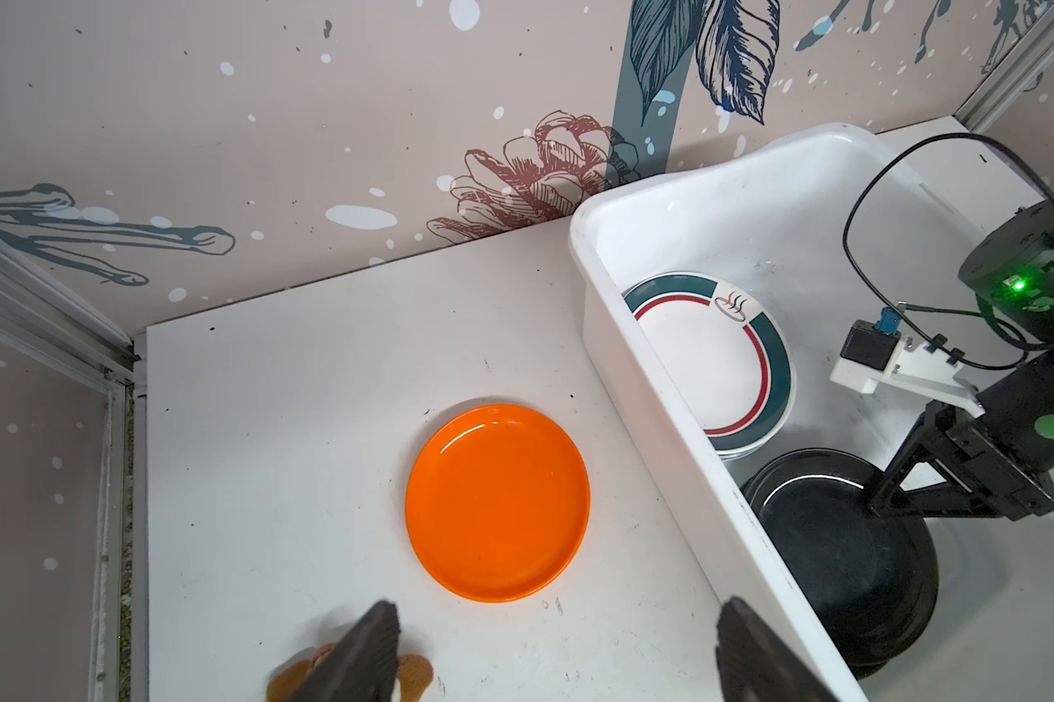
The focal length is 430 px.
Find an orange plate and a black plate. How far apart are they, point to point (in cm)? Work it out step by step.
Orange plate: pixel (497, 491), depth ≈ 37.0 cm
Black plate: pixel (863, 563), depth ≈ 35.3 cm
Offset across the image ≈ 30.6 cm
Depth offset = 37.0 - 35.3 = 1.7 cm
Straight-line distance = √(offset across the image² + depth offset²) = √(30.6² + 1.7²) = 30.6 cm
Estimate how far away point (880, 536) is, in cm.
35.8
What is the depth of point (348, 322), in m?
0.438
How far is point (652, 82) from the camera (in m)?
0.452
